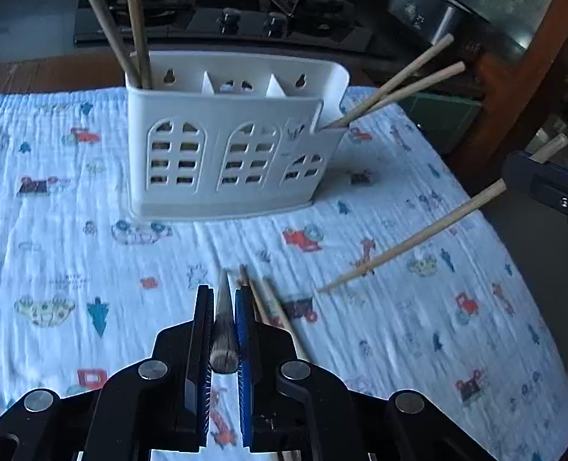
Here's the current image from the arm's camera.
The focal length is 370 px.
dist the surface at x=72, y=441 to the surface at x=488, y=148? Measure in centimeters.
125.3 centimeters.
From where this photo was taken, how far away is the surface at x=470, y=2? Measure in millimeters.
1050 millimeters.
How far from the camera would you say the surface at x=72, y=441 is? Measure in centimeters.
6.2 centimeters.
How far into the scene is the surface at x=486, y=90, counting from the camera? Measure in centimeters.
99.5 centimeters.
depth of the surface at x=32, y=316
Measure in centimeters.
23.6 centimeters.
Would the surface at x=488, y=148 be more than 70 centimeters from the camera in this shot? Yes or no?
Yes.
